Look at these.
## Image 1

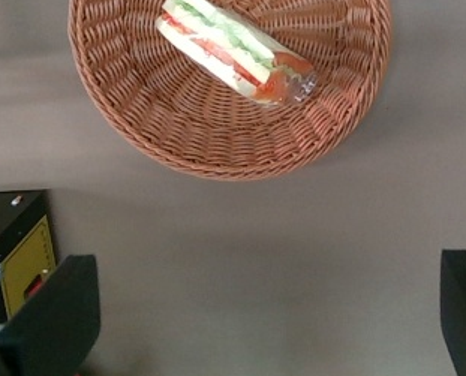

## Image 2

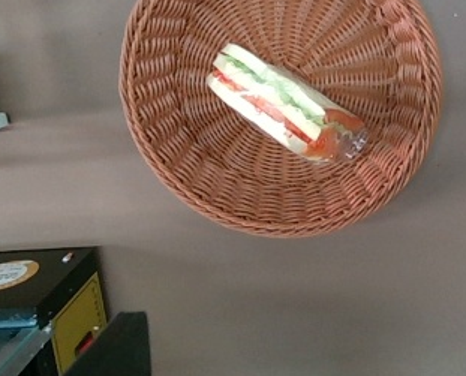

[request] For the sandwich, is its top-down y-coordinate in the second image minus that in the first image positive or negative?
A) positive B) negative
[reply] A
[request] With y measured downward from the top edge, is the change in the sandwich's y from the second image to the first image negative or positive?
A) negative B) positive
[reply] A
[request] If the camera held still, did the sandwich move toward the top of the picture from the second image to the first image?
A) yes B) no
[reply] A
